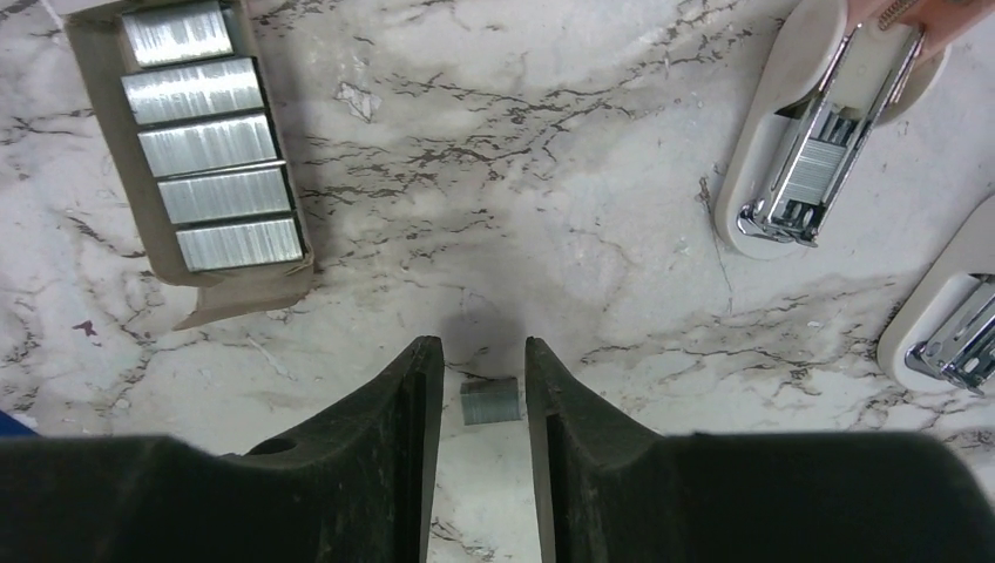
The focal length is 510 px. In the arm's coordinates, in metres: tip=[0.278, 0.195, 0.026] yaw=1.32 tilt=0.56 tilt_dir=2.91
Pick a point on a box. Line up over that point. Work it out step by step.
Box: pixel (261, 287)
Where the gripper would land: (484, 332)
Error right in the picture ≈ -0.063 m
Error up in the picture ≈ 0.018 m
Picture right, in the arm's axes = (cos(yaw), sin(yaw)) = (cos(1.32), sin(1.32)) = (0.248, 0.969)
Picture up, in the arm's axes = (-sin(yaw), cos(yaw)) = (-0.969, 0.248)
Move = error right × picture right + error up × picture up = -0.063 × (0.248, 0.969) + 0.018 × (-0.969, 0.248) = (-0.033, -0.057) m
Goal = tip + move = (0.278, 0.195) + (-0.033, -0.057) = (0.245, 0.138) m
Length of the move = √((-0.033)² + (-0.057)²) = 0.066 m
Lined up to begin with (within 0.02 m)? 0.066 ≥ 0.02, so no
